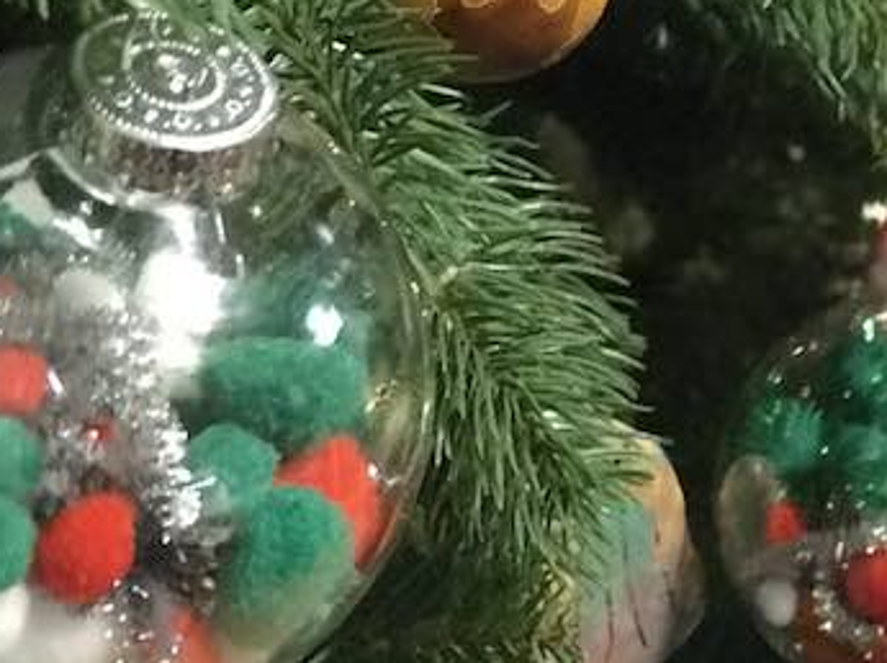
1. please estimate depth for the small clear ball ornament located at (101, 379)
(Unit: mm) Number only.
380
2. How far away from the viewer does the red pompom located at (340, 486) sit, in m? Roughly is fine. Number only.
0.40
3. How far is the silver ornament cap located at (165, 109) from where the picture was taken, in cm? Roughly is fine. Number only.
38
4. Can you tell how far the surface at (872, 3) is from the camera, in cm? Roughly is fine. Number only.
48
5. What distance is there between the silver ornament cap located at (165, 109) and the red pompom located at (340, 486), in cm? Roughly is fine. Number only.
5
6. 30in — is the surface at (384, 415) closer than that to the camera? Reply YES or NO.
YES.
